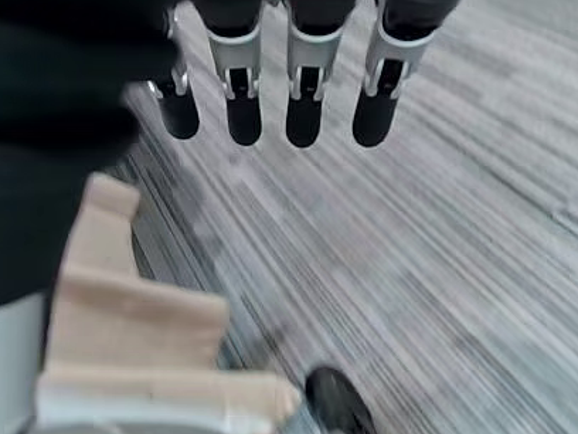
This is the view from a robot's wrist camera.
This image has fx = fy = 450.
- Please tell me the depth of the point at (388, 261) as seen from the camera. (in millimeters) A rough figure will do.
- 654 mm
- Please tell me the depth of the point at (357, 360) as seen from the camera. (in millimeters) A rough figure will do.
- 604 mm
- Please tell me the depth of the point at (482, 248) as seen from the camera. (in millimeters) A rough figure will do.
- 618 mm
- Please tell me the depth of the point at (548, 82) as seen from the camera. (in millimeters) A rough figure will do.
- 703 mm
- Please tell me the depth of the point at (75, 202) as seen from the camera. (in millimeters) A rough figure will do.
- 68 mm
